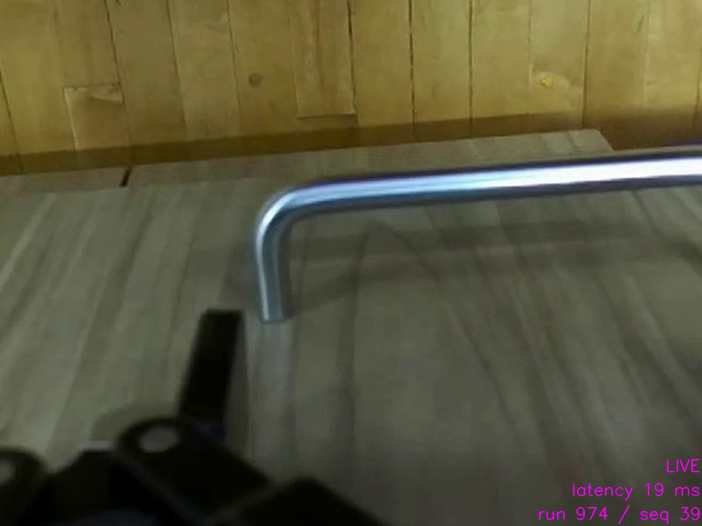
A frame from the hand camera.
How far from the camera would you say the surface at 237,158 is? ~88.3 centimeters
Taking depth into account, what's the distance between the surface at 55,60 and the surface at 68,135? ~7.7 centimeters
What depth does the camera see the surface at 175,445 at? ~11.1 centimeters
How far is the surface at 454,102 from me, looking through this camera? ~94.6 centimeters
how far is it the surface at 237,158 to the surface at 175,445 ~78.6 centimeters
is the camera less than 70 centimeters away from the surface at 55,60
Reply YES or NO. NO
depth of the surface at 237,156 ~88.3 centimeters
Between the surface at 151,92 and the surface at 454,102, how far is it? ~30.5 centimeters
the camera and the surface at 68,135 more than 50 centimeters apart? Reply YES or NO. YES
